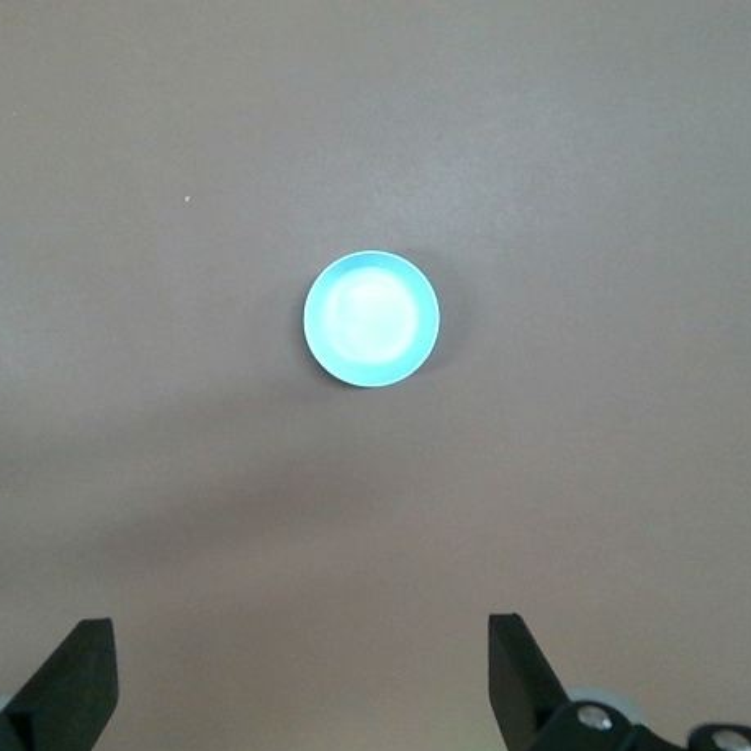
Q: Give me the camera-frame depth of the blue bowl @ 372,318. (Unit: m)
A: 0.60
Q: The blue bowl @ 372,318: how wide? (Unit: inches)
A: 5
